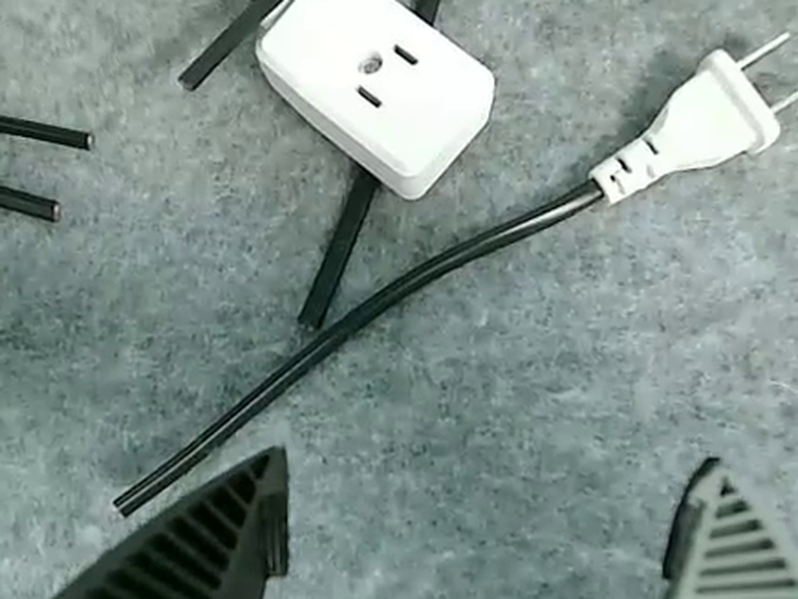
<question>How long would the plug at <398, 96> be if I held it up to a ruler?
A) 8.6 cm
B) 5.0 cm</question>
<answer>B)</answer>
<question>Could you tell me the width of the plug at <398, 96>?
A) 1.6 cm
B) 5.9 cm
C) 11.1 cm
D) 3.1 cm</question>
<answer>D)</answer>
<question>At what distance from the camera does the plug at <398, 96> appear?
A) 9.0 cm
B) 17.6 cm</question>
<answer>B)</answer>
